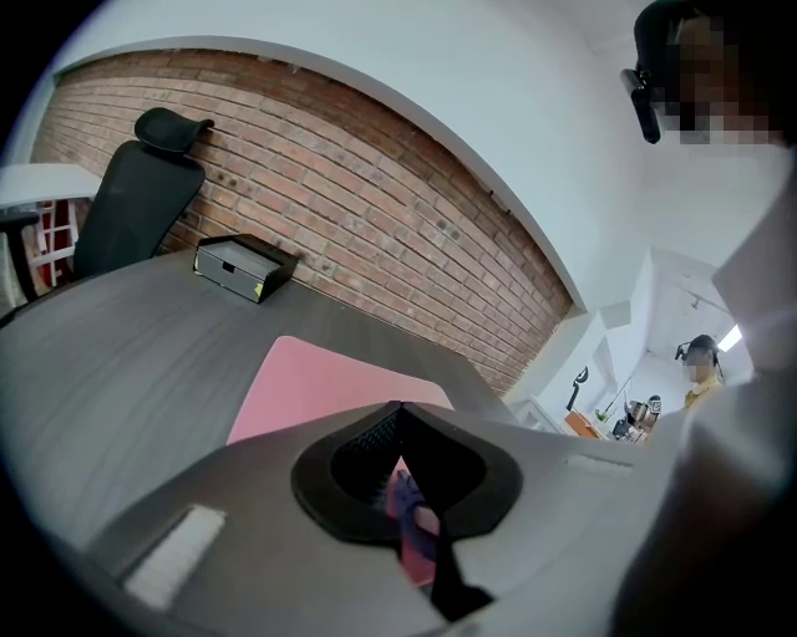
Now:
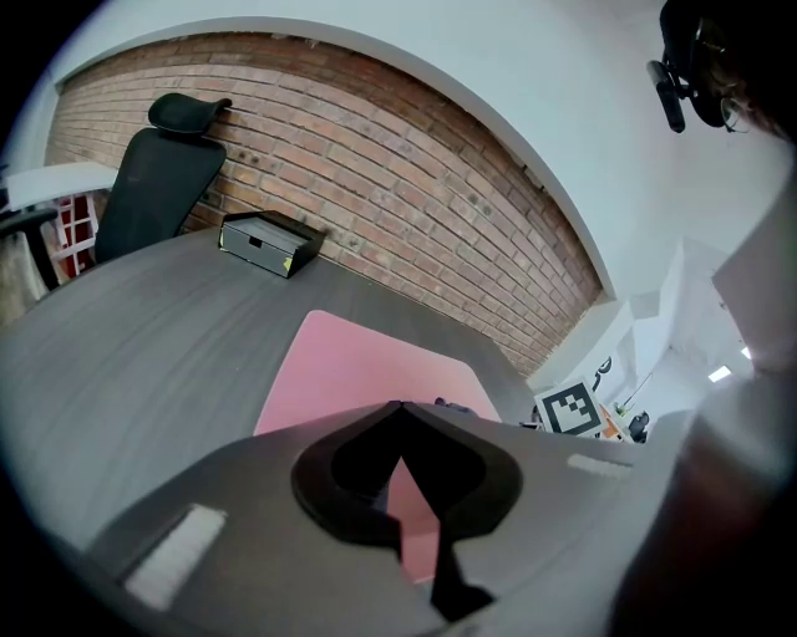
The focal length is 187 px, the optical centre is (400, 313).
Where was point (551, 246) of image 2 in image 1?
[519, 266]
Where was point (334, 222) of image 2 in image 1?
[307, 246]
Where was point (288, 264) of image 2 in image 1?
[259, 290]
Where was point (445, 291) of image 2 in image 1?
[417, 313]
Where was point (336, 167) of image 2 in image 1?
[311, 193]
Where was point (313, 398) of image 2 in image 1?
[279, 422]
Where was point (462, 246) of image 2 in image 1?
[432, 270]
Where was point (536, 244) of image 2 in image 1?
[504, 265]
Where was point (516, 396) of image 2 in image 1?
[490, 414]
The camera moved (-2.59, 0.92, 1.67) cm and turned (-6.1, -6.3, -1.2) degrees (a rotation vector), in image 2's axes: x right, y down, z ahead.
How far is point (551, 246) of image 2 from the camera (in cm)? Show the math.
Match in image 1: (519, 266)
Lens distortion: too large to triangulate
Depth ≈ 70.8 cm
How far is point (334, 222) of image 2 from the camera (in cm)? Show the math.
Match in image 1: (307, 246)
Lens distortion: too large to triangulate
Depth ≈ 56.9 cm
